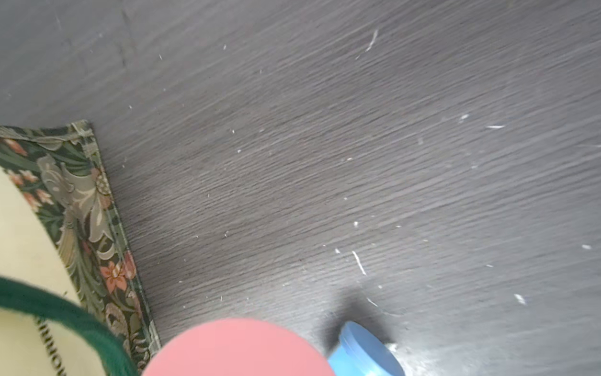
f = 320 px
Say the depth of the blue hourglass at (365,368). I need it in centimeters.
19.2cm

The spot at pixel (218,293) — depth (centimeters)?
24.3cm

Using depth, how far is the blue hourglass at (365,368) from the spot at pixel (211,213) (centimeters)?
14.6cm

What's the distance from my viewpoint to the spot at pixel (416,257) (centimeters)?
22.3cm

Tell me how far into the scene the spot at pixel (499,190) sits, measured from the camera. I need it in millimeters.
218mm

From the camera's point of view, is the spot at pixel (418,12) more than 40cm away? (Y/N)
N

